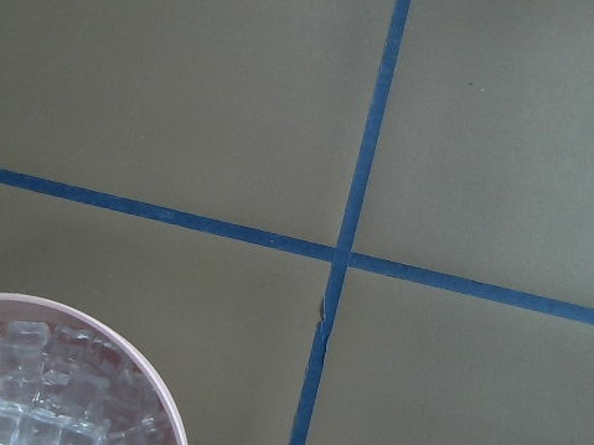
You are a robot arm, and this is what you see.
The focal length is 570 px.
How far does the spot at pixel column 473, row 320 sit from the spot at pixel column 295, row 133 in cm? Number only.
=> 17.1
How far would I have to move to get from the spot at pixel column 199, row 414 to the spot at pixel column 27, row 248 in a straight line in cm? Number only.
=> 16.3
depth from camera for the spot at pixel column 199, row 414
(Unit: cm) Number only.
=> 36.9
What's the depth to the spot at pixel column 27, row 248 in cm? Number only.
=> 38.7
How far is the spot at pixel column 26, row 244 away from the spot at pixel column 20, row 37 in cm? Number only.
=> 15.0
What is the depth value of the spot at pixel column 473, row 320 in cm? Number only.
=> 37.6
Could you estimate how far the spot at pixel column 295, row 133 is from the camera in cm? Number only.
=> 39.4
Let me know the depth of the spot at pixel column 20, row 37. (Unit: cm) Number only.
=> 40.8
